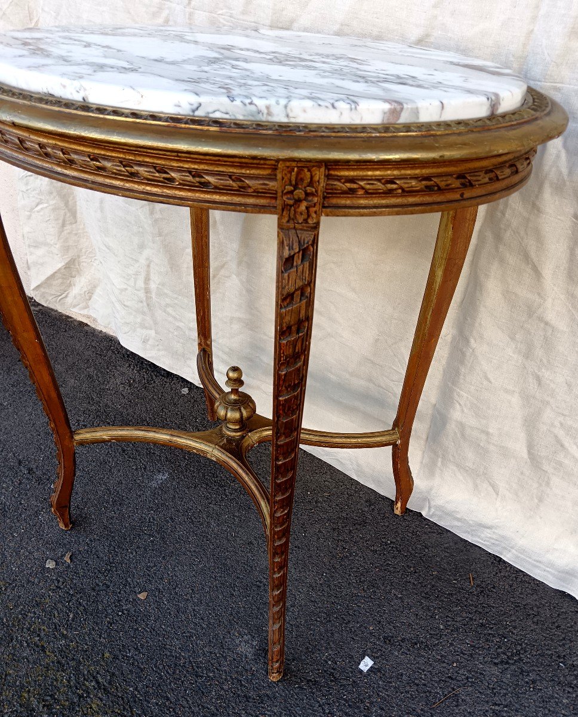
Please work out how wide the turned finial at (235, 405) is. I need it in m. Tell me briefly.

The turned finial at (235, 405) is approximately 0.071 metres in width.

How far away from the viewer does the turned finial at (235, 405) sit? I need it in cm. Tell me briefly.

The turned finial at (235, 405) sits 155.1 centimetres from the camera.

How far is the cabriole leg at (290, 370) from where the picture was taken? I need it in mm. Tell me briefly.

The range from the camera to the cabriole leg at (290, 370) is 1117 millimetres.

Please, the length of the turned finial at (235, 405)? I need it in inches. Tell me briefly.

The maximum extent of the turned finial at (235, 405) is roughly 4.8 inches.

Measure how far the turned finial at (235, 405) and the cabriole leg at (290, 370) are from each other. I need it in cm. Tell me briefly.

From the turned finial at (235, 405) to the cabriole leg at (290, 370) it is 44.9 centimetres.

